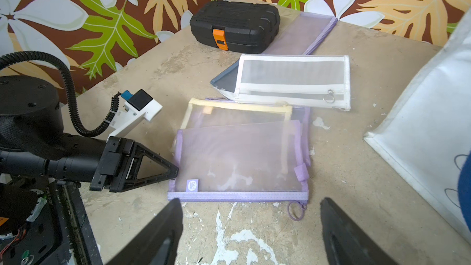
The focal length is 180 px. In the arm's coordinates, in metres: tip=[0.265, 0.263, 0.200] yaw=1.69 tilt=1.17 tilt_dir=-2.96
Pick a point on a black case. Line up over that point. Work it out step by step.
Black case: at (248, 22)
Where the gripper would land: (271, 244)
Error right in the picture ≈ -0.021 m
Error up in the picture ≈ 0.420 m
Picture right, in the arm's axes = (cos(yaw), sin(yaw)) = (cos(1.69), sin(1.69)) = (-0.119, 0.993)
Picture up, in the arm's axes = (-sin(yaw), cos(yaw)) = (-0.993, -0.119)
Move = error right × picture right + error up × picture up = -0.021 × (-0.119, 0.993) + 0.420 × (-0.993, -0.119) = (-0.415, -0.071) m
Goal = tip + move = (0.265, 0.263) + (-0.415, -0.071) = (-0.150, 0.192) m
Distance to move = √((-0.415)² + (-0.071)²) = 0.421 m
Already lined up (within 0.02 m)? 0.421 ≥ 0.02, so no
